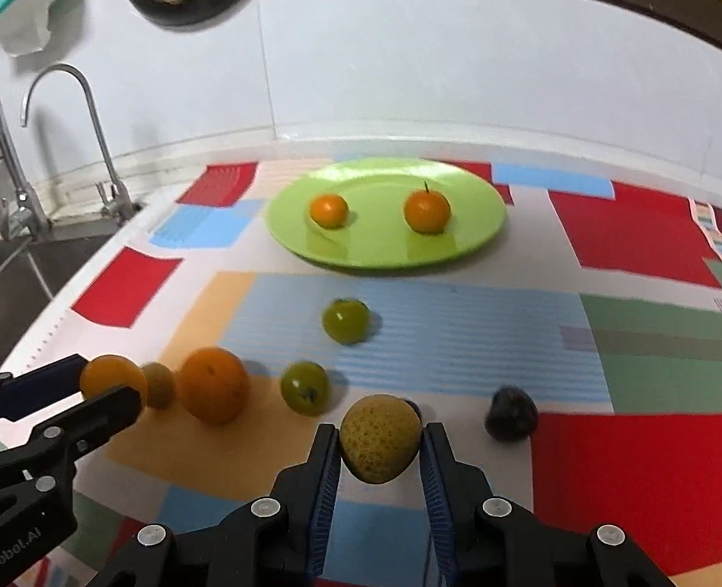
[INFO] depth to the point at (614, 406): 183mm
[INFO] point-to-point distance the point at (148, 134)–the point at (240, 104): 172mm
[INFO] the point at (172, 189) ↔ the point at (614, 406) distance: 581mm
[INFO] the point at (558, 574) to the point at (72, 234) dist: 694mm
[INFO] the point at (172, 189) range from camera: 507mm
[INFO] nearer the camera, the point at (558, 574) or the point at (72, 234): the point at (558, 574)
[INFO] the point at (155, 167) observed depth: 516mm
